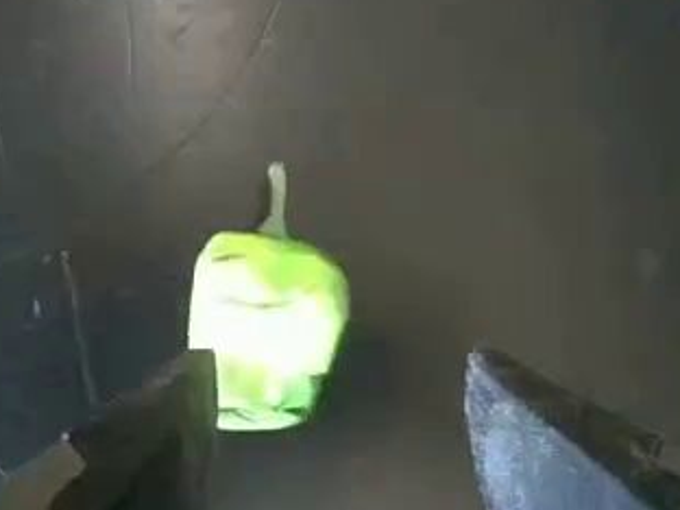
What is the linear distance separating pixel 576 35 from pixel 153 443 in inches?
4.51

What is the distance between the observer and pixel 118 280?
124mm

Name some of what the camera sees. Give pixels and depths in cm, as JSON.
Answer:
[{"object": "green pepper", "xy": [269, 323], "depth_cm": 11.5}]

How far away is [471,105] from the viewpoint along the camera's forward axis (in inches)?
5.40

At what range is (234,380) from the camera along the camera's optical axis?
0.115m

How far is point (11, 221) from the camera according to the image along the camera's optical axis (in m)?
0.120

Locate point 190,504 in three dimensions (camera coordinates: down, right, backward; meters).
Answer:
(0.030, -0.018, -0.084)

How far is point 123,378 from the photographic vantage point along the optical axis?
124mm

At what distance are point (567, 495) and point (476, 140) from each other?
0.077m

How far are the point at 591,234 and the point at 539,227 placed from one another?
1.1 centimetres

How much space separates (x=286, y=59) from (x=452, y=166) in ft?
0.121

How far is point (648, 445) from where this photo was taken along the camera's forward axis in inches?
3.00

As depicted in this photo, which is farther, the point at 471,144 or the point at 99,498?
the point at 471,144

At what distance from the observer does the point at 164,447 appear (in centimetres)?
7.1

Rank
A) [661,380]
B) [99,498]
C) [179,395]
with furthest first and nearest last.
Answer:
[661,380], [179,395], [99,498]

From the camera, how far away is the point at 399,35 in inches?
5.29

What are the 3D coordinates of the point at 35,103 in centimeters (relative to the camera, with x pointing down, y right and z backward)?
(-2.7, -5.4, -12.1)

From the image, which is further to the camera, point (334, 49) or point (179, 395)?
point (334, 49)
